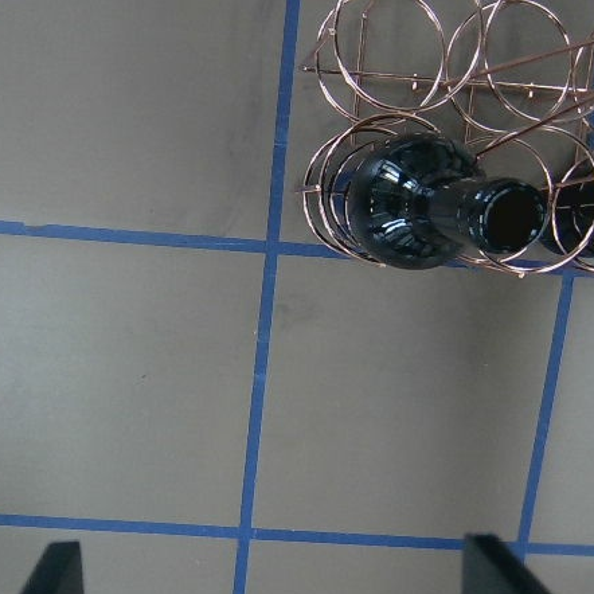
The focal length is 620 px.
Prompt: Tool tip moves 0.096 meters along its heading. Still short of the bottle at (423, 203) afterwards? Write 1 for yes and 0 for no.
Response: 1

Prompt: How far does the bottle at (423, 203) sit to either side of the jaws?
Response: Something like 8.1 centimeters to the right.

